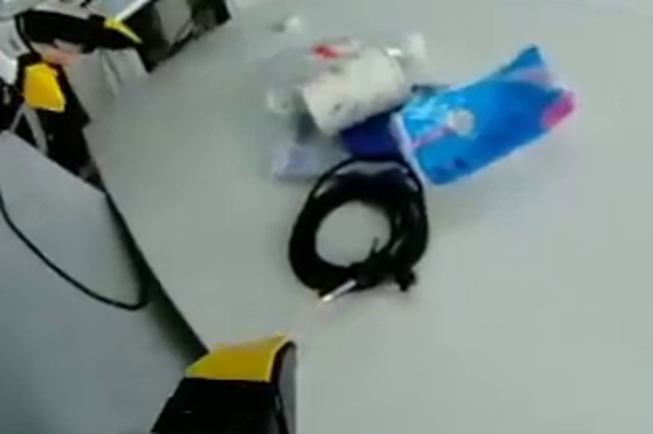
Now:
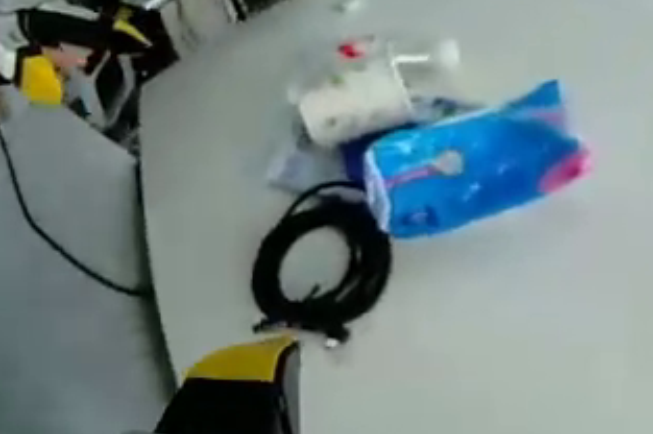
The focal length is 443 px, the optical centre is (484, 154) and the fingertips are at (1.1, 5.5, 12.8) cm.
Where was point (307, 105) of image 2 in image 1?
[311, 95]
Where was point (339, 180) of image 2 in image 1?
[352, 159]
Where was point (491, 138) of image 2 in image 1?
[493, 97]
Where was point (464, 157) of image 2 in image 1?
[474, 114]
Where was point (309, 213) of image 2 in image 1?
[331, 193]
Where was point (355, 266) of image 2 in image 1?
[398, 222]
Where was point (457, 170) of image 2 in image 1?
[470, 126]
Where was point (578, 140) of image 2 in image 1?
[563, 89]
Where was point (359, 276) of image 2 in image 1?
[405, 229]
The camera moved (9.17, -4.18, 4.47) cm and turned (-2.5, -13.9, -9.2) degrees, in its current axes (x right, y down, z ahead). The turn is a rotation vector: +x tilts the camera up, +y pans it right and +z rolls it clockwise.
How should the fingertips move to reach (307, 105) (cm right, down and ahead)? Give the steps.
Match in image 1: (311, 95)
Lens distortion: small
With the camera's turn undone = (311, 95) rotated by (2.5, 13.9, 9.2) degrees = (437, 62)
Parallax in x = 437 - 307 = 130 px
Pixels from centre = 437 - 484 = -47 px
Depth = (focal length * move right - pixels from centre * move ahead) / parallax = (443 * 9.17 - (-47) * 4.47) / 130 = (4062.31 - (-210.09)) / 130 = 4272.4 / 130 = 32.9 cm
Right of the camera ~ -14.0 cm
Down from the camera ~ -3.9 cm
Offset = (right, down, depth) - fingertips = (-14.0, -3.9, 32.9) - (1.1, 5.5, 12.8) = (-15.1, -9.4, 20.1) cm
Is that point where the fingertips would close? no
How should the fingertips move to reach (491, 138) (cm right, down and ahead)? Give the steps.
Match in image 1: (493, 97)
Lens distortion: small
With the camera's turn undone = (493, 97) rotated by (2.5, 13.9, 9.2) degrees = (614, 86)
Parallax in x = 614 - 491 = 123 px
Pixels from centre = 614 - 484 = 130 px
Depth = (focal length * move right - pixels from centre * move ahead) / parallax = (443 * 9.17 - 130 * 4.47) / 123 = (4062.31 - 581.1) / 123 = 3481.21 / 123 = 28.3 cm
Right of the camera = (x - centre x) * depth / focal length = (491 - 484) * 28.3 / 443 = 0.4 cm
Down from the camera = (y - centre y) * depth / focal length = (138 - 154) * 28.3 / 443 = -1.0 cm
Offset = (right, down, depth) - fingertips = (0.4, -1.0, 28.3) - (1.1, 5.5, 12.8) = (-0.7, -6.5, 15.5) cm
Is that point where the fingertips would close? no
